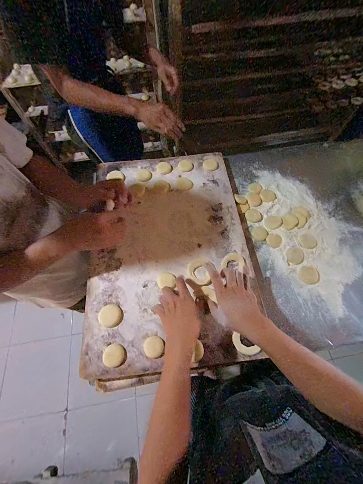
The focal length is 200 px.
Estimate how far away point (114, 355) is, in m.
0.434
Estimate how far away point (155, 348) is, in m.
0.438
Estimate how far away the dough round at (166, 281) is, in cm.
50.6
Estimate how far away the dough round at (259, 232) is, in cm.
58.9
